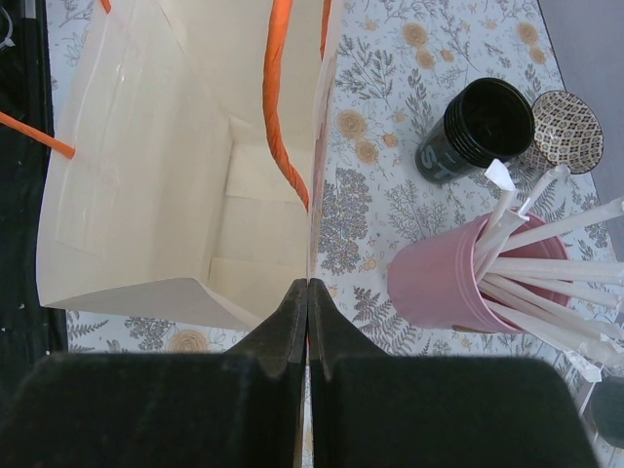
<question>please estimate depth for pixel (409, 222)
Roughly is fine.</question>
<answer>Approx. 19 inches</answer>
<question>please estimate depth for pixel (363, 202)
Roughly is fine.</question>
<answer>Approx. 18 inches</answer>
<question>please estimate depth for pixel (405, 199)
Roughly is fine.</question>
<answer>Approx. 19 inches</answer>
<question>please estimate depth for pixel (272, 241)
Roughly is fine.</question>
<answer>Approx. 17 inches</answer>
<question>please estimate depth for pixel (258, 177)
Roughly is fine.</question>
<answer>Approx. 17 inches</answer>
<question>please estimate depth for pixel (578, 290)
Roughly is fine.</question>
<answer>Approx. 12 inches</answer>
